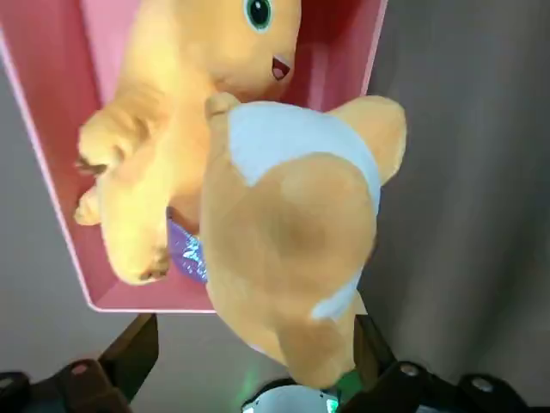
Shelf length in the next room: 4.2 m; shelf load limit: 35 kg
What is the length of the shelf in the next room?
4.2 m
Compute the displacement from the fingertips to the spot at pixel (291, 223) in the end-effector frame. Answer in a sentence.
Relative to the gripper's fingertips, the spot at pixel (291, 223) is positioned 1.5 centimeters to the right, 4.6 centimeters up and 0.3 centimeters back.
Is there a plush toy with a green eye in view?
Yes, there is.
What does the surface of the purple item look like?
It looks shiny and crinkled, with bright reflective patches.
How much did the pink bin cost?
I can't tell from the photo.
